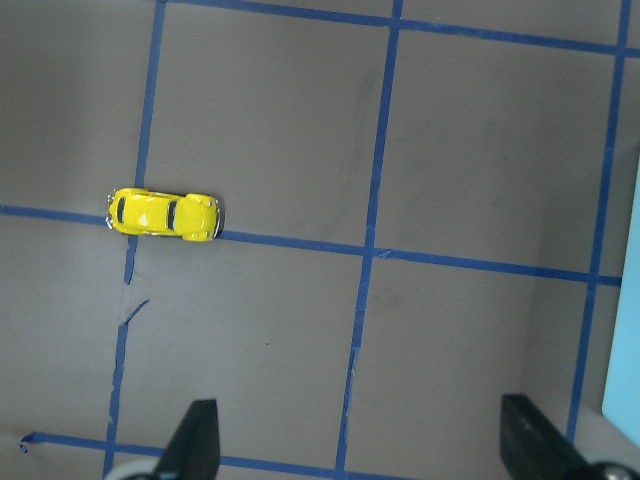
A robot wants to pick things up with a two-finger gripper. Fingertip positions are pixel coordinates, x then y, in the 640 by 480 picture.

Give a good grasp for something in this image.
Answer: [[161, 245], [167, 183]]

